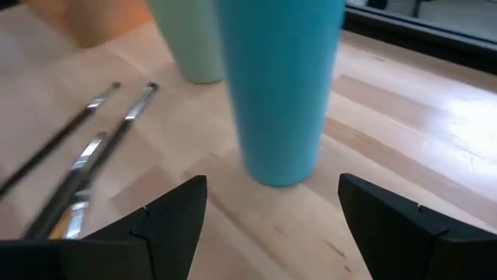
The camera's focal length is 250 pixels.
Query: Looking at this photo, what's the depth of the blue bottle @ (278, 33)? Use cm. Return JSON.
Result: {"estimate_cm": 8.4}
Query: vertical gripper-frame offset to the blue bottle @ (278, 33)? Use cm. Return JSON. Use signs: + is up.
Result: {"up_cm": 5.9}
